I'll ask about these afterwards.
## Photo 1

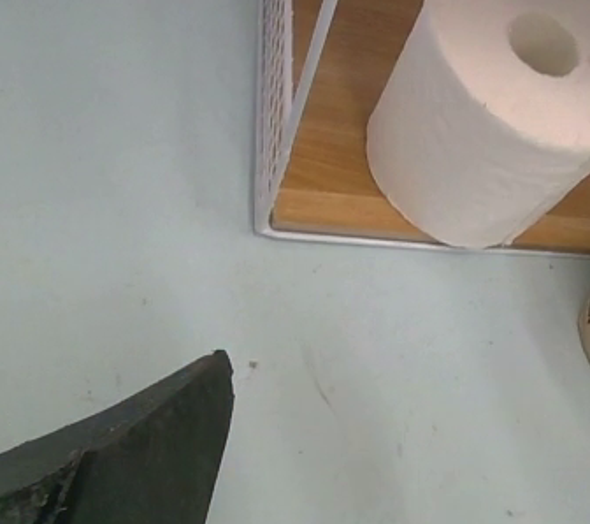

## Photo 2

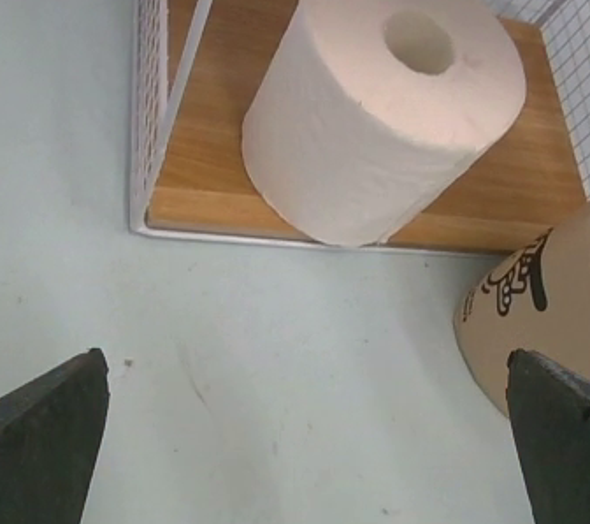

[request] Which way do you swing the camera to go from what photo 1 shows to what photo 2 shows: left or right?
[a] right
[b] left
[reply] [a]
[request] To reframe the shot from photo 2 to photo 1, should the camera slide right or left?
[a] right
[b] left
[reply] [b]
